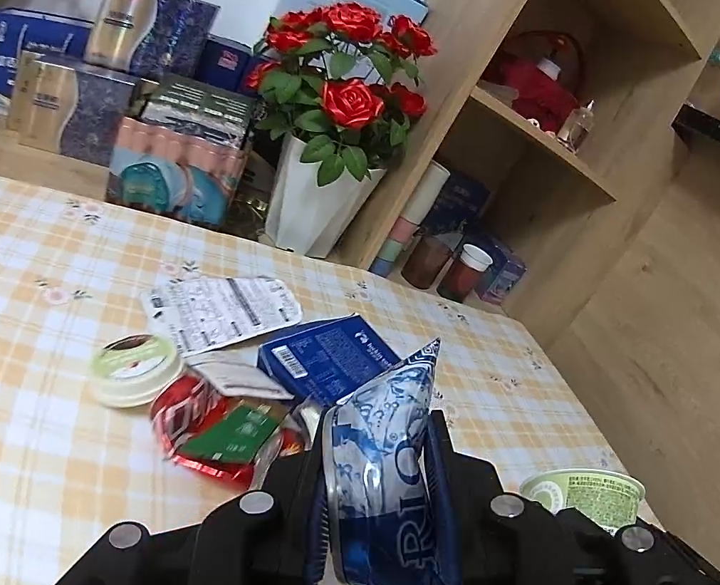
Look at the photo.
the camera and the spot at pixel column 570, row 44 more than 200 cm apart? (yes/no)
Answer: no
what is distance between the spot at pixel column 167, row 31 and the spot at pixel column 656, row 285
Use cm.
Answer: 104.9 cm
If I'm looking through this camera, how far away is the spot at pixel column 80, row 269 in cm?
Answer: 42.1 cm
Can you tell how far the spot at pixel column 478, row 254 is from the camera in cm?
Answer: 85.1 cm
